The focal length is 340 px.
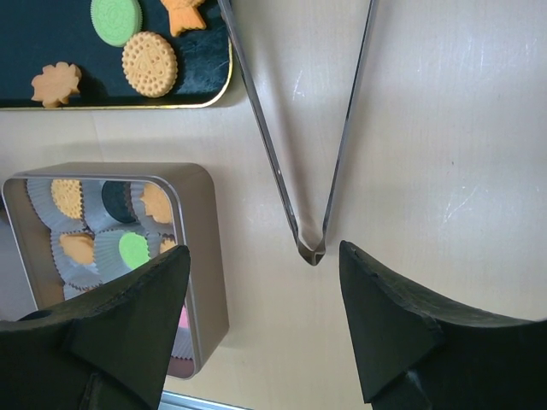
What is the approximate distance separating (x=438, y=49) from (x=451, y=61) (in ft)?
0.04

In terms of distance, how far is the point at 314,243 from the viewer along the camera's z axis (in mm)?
274

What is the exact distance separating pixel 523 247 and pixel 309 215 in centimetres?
14.9

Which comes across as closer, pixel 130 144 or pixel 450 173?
pixel 450 173

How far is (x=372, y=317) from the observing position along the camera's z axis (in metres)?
0.10

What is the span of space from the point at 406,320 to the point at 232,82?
228 millimetres

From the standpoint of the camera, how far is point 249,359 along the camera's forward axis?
33.7 centimetres

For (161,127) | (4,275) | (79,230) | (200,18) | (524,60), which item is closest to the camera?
(524,60)

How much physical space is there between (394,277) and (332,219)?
0.536 feet

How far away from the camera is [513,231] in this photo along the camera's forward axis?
0.747ft

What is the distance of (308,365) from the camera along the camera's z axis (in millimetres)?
315

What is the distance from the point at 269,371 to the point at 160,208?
0.627 ft

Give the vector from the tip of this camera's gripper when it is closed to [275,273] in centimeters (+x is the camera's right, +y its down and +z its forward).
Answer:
(0.6, 3.9, 14.8)

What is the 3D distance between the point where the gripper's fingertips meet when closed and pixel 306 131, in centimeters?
12.8

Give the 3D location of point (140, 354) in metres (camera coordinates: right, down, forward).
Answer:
(-0.038, 0.042, 0.095)

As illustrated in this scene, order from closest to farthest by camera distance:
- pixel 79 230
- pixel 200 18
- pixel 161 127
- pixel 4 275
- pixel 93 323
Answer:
1. pixel 93 323
2. pixel 200 18
3. pixel 161 127
4. pixel 79 230
5. pixel 4 275

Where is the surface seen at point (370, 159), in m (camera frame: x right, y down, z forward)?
(0.068, -0.034, 0.241)

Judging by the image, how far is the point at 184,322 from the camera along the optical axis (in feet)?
1.03

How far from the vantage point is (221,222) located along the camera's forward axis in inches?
11.79

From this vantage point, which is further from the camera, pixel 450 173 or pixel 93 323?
pixel 450 173

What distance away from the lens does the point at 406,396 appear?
7.5 centimetres

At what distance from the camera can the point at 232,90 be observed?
260 mm

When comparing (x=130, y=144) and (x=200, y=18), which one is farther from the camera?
(x=130, y=144)

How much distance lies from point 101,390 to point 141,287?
28mm

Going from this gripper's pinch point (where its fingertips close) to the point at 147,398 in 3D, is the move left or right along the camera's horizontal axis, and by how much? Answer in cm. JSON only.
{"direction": "left", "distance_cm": 3.3}

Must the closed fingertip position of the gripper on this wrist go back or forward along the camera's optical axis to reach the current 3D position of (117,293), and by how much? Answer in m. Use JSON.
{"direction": "back", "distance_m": 0.059}

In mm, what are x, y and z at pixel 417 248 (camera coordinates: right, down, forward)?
(106, 30, 250)
